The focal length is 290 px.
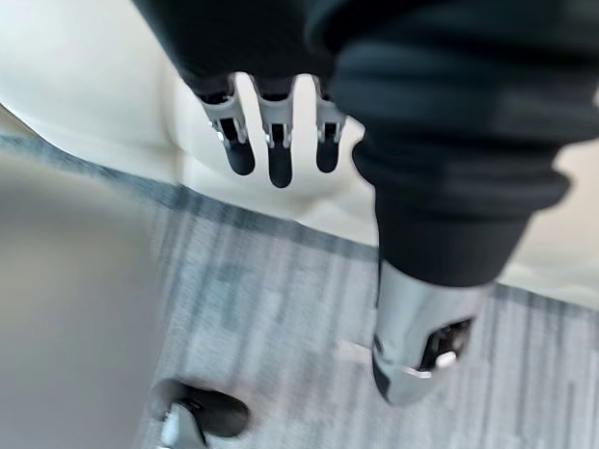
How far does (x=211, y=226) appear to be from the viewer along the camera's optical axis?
584 millimetres

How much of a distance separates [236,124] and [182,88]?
12.0cm

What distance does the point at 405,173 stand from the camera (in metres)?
0.065

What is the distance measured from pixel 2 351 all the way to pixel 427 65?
170 millimetres

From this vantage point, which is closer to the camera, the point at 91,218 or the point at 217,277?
the point at 91,218

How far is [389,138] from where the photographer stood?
6.4 centimetres

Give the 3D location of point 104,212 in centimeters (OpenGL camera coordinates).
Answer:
(-14.5, 0.9, -22.6)

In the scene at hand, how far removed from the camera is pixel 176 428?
1.604ft

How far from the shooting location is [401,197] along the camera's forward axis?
0.068 meters

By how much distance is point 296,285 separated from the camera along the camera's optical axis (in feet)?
2.052

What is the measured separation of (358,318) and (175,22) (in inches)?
26.50

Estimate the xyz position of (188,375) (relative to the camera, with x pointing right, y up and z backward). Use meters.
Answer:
(-0.201, -0.274, -0.533)

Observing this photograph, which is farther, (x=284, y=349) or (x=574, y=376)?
(x=574, y=376)

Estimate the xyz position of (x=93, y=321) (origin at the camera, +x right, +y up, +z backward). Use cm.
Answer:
(-9.7, -4.6, -14.1)

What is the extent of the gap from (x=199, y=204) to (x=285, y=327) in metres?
0.305

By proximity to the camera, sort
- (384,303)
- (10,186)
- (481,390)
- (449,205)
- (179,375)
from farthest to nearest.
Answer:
(481,390) → (179,375) → (10,186) → (384,303) → (449,205)

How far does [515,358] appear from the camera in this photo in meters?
0.797

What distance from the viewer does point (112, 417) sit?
18.6 centimetres

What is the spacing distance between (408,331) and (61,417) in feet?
0.661

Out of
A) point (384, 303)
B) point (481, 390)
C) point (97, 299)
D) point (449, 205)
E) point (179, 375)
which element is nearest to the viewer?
point (449, 205)

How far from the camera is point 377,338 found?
0.096m

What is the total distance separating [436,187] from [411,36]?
0.095 feet

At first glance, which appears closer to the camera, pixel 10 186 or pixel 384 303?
pixel 384 303
